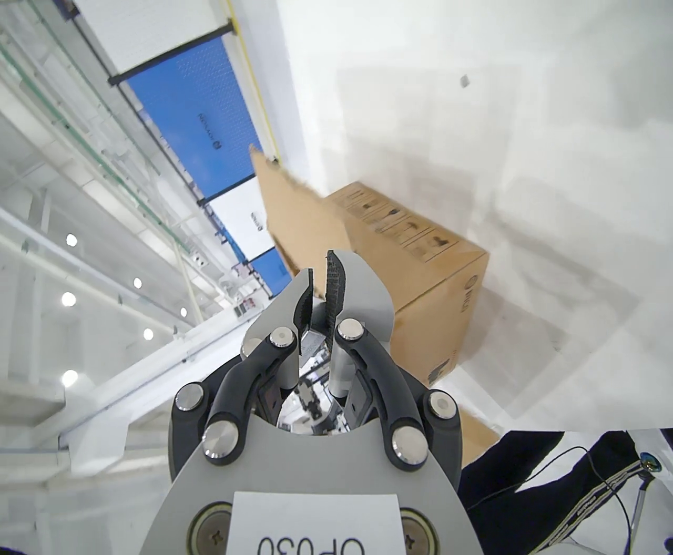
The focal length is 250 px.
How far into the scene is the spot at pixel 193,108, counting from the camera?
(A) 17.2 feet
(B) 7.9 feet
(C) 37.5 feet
B
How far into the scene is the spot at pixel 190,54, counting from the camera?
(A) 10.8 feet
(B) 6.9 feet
B
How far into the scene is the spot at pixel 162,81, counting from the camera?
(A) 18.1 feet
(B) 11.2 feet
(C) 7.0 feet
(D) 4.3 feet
C
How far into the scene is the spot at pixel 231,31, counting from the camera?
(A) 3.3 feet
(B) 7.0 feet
B
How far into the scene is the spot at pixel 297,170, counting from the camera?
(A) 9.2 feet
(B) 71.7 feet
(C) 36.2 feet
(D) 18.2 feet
A
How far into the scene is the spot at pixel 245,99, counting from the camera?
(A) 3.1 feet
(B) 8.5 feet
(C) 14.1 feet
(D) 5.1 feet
B
